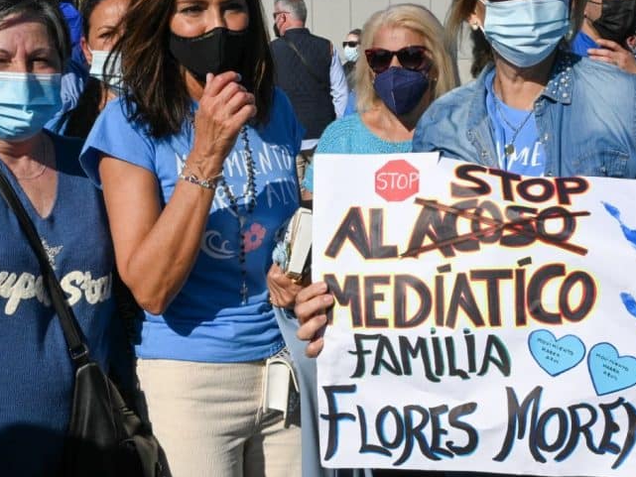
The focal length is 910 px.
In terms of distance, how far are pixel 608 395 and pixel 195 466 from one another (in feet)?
3.52

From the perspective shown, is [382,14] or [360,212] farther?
[382,14]

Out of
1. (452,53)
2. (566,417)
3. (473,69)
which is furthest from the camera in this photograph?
(452,53)

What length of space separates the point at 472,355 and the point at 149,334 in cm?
88

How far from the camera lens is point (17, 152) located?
240 cm

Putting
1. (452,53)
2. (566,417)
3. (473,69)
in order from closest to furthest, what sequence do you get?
1. (566,417)
2. (473,69)
3. (452,53)

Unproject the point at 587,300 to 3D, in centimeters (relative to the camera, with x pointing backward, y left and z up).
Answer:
(-211, -62, -14)

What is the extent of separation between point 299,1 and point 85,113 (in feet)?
17.4

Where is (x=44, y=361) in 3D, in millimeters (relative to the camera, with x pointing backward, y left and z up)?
(-2272, 680, -305)

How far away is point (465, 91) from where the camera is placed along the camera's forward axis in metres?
2.42

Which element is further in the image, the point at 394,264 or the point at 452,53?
the point at 452,53

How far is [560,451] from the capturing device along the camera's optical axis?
2146 millimetres

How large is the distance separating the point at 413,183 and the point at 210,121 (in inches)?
21.2

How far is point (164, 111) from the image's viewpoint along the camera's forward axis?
245 centimetres

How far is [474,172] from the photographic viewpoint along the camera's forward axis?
2174 millimetres

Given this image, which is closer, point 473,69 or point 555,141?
point 555,141

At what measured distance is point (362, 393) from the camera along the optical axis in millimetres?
2212

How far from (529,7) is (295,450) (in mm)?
1378

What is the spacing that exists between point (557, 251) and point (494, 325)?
0.23 m

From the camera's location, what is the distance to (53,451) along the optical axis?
7.57 feet

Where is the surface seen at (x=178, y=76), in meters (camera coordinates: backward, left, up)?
(-2.55, 0.39, 0.45)

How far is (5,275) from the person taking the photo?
2.21 meters

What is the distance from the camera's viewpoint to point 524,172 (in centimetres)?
230
